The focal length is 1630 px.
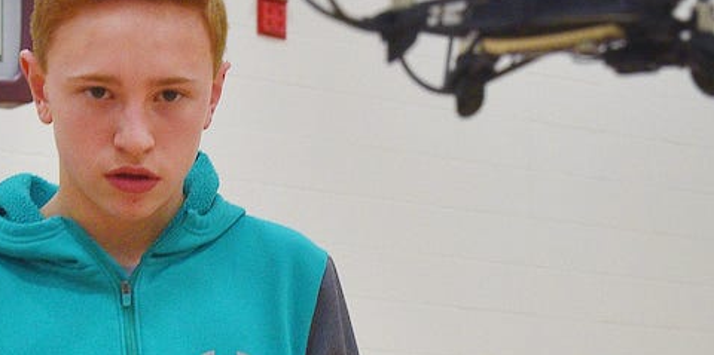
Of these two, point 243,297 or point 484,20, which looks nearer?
point 243,297

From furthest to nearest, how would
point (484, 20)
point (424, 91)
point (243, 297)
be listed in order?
point (424, 91)
point (484, 20)
point (243, 297)

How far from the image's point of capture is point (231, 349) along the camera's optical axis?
1.69 meters

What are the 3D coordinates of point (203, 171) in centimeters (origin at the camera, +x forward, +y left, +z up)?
(183, 17, 1)

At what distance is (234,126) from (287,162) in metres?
0.27

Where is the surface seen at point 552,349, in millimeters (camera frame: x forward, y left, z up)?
(6952, -826, -730)

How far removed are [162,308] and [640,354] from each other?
5746 millimetres

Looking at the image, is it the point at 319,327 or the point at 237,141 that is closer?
the point at 319,327

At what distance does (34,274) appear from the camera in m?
1.69

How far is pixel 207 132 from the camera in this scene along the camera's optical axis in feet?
20.1

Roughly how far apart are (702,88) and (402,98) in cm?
120

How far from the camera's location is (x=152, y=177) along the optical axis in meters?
1.64

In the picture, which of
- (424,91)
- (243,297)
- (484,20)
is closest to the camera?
(243,297)

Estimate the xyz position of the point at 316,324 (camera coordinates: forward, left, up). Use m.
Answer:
(1.78, 0.04, -0.16)

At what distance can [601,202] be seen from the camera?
7.17m

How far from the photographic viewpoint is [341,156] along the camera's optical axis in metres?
6.46

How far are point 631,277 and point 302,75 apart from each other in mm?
1848

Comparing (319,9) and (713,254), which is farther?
(713,254)

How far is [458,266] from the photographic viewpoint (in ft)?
22.1

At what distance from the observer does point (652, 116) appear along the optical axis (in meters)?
7.39

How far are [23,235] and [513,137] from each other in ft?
17.6

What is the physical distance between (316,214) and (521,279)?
105cm

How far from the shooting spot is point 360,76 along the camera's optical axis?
6563 millimetres
